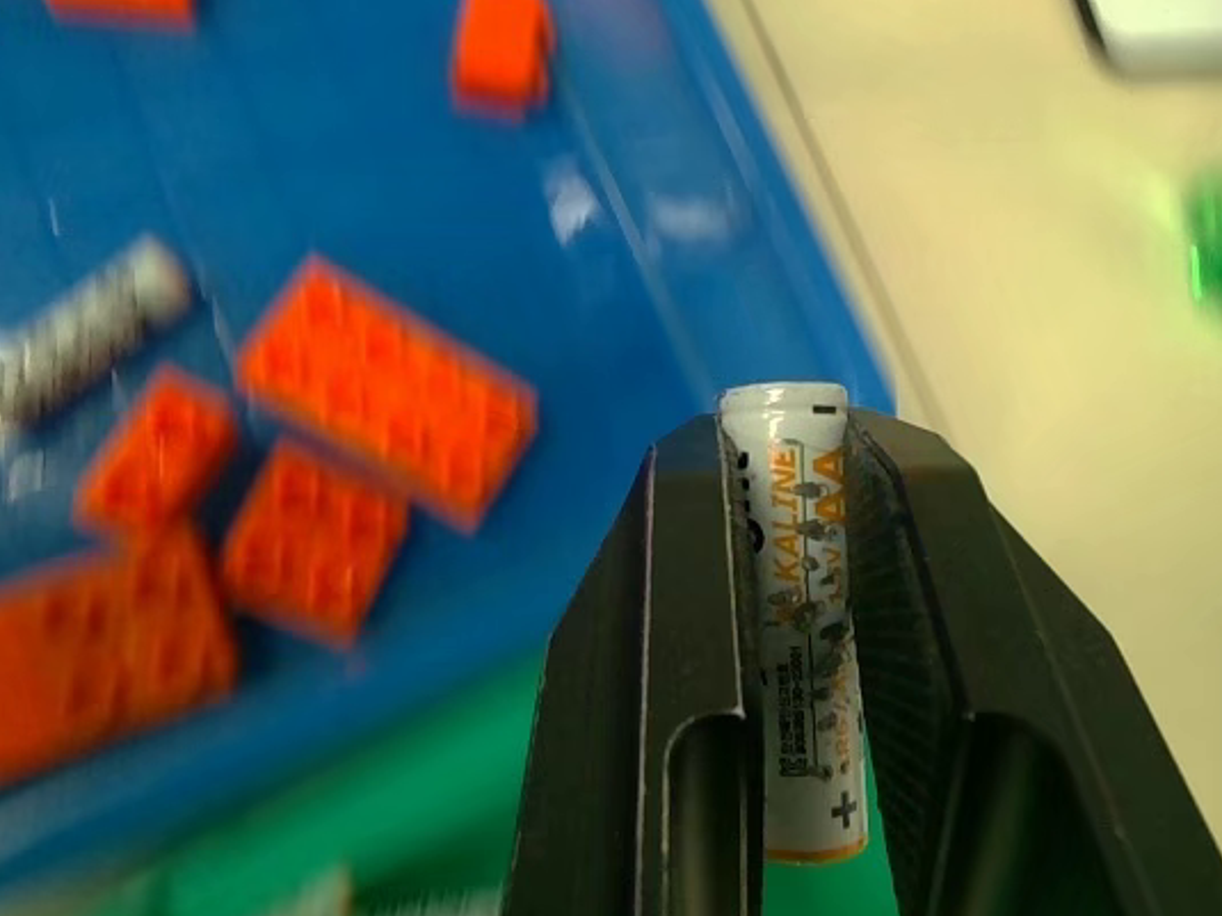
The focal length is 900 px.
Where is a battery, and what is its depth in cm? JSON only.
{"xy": [796, 627], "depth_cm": 8.8}
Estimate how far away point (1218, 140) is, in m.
0.307
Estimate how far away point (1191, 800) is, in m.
0.057
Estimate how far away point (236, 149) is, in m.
0.217
